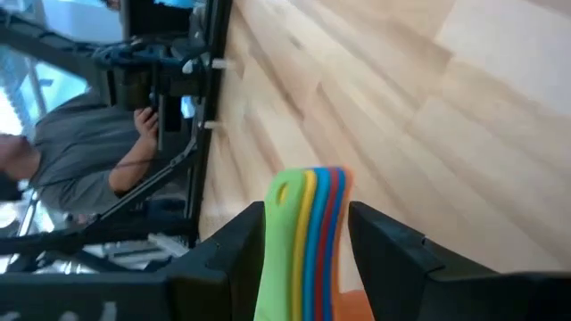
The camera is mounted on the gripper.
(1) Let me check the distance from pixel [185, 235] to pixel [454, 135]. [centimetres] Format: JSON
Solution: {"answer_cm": 66.0}
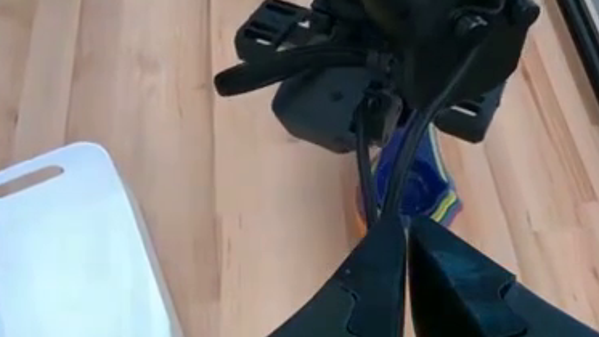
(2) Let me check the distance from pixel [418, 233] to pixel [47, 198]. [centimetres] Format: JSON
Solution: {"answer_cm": 42.1}
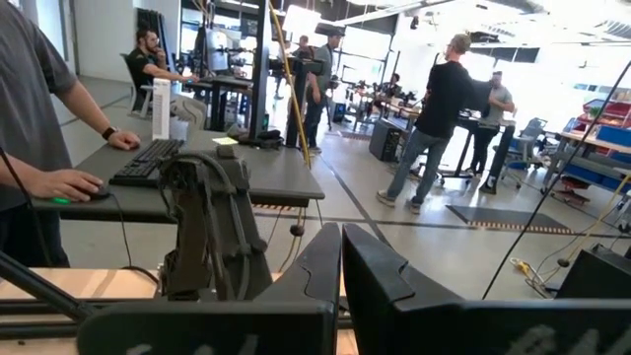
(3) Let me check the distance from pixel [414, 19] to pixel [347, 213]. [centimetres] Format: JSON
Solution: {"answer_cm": 361.9}
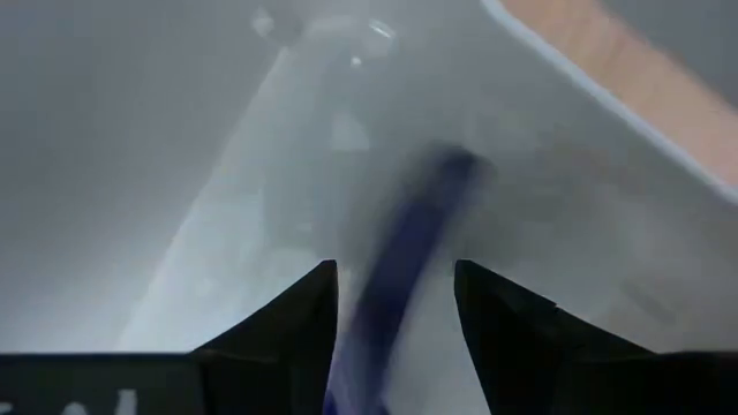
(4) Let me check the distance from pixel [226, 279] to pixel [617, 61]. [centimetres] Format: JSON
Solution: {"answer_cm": 12.6}
